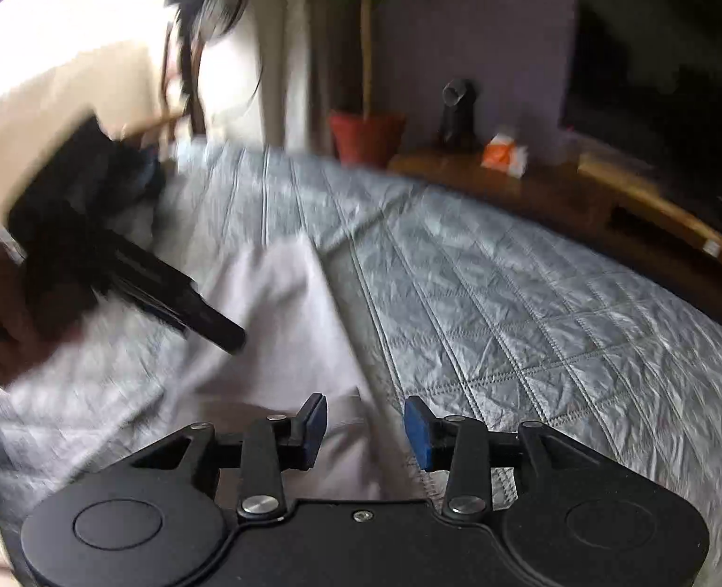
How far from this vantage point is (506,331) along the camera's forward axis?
0.25m

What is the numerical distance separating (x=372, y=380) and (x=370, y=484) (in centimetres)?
7.7

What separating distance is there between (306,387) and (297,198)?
0.986ft

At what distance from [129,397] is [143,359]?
0.04 meters

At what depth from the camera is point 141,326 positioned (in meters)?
0.26

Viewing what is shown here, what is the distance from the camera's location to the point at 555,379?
213mm

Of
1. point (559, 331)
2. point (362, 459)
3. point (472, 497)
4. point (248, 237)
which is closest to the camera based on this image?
point (472, 497)

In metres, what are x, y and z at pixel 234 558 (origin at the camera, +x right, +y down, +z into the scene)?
(-0.022, 0.045, 0.037)

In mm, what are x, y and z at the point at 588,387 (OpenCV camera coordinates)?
(189, 76, 203)

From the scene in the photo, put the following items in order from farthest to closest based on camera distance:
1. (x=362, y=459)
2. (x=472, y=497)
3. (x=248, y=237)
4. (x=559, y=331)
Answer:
(x=248, y=237) → (x=559, y=331) → (x=362, y=459) → (x=472, y=497)

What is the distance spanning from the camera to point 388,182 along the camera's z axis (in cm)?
46.6

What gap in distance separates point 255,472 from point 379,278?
0.25 metres

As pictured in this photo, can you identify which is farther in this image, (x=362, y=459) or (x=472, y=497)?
(x=362, y=459)

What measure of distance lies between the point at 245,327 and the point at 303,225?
165 mm

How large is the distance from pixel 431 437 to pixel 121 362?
284 millimetres

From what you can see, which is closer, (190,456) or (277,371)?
(190,456)

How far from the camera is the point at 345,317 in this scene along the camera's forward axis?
0.27m

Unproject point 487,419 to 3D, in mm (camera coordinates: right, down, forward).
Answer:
(88, 87, 193)

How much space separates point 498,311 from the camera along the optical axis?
268 mm

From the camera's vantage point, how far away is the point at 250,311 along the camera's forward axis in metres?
0.27

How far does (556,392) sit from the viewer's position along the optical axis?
0.669 feet

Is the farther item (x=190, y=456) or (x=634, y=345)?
(x=634, y=345)

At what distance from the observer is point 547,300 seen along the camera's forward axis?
0.912ft
